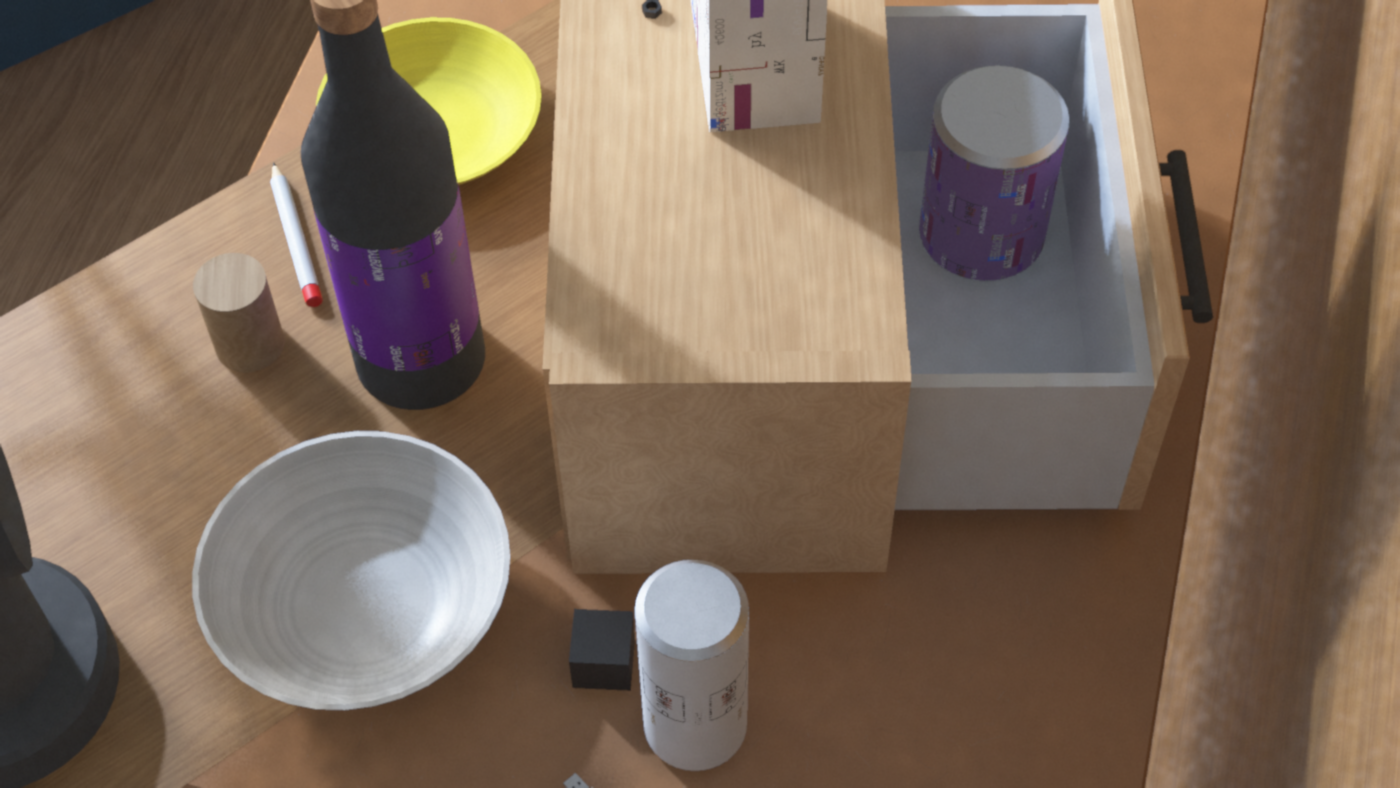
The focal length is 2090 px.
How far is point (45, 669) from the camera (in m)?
1.064
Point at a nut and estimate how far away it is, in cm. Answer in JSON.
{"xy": [651, 13], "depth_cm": 110.7}
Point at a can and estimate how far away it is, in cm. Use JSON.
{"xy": [992, 172], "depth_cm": 113.0}
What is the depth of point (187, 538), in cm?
115.1
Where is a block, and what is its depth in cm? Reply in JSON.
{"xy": [602, 649], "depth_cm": 107.7}
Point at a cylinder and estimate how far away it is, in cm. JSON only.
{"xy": [239, 312], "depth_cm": 116.4}
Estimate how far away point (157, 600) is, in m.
1.130
